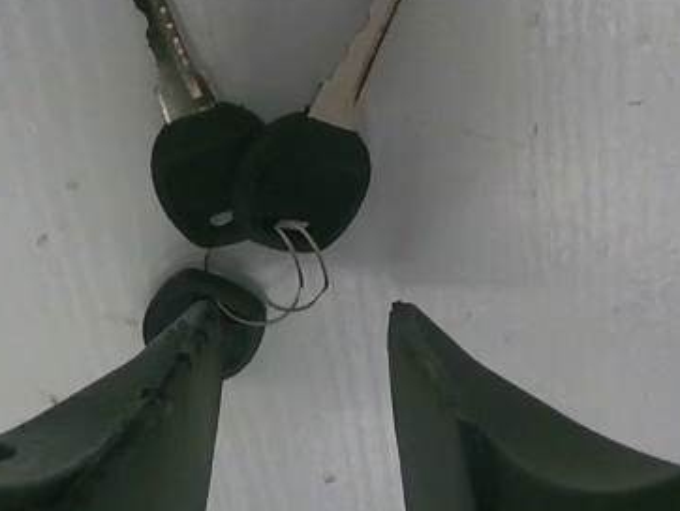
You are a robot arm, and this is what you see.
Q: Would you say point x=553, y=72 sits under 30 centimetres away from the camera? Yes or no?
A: yes
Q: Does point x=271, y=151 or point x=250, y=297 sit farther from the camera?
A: point x=250, y=297
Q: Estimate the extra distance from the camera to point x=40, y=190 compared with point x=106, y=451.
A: approximately 8.4 centimetres
